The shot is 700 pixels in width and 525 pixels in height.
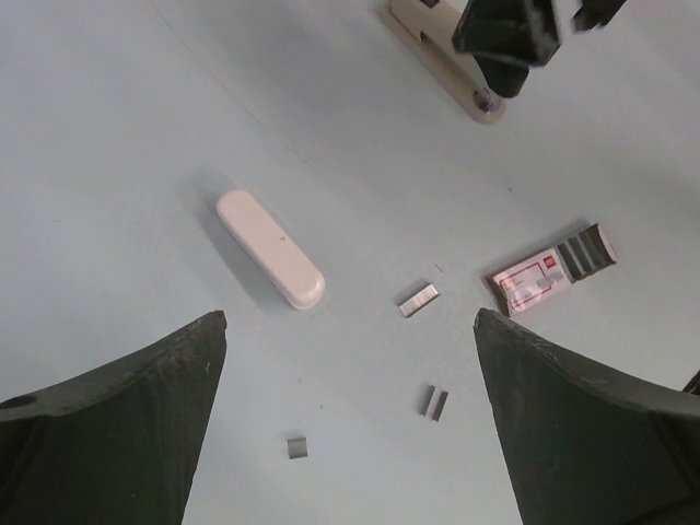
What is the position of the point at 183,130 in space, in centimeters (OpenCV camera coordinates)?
(-14.2, -11.3, 35.4)

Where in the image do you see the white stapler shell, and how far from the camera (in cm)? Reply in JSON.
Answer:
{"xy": [270, 247], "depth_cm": 30.3}

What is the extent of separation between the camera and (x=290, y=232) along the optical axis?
13.99 inches

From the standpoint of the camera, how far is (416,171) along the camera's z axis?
0.383 metres

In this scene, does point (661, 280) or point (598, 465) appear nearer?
point (598, 465)

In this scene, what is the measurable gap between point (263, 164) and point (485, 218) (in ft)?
0.663

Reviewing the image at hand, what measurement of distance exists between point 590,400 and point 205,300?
0.301 metres

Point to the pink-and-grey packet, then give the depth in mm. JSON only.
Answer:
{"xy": [552, 270], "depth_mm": 381}

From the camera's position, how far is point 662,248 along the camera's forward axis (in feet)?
1.360

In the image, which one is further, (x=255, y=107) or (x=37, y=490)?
(x=255, y=107)

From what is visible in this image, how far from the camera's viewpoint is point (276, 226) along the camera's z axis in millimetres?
309

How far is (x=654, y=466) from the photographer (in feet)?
0.211

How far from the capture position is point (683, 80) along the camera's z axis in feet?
1.483

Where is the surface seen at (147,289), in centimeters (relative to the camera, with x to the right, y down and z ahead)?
(-16.0, 1.8, 32.9)

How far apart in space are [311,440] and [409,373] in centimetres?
9.4

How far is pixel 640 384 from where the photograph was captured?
0.289ft

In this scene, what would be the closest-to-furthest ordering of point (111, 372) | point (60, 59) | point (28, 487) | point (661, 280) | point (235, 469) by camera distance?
point (28, 487) → point (111, 372) → point (235, 469) → point (60, 59) → point (661, 280)

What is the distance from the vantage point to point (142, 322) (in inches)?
12.77

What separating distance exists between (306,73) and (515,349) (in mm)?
339
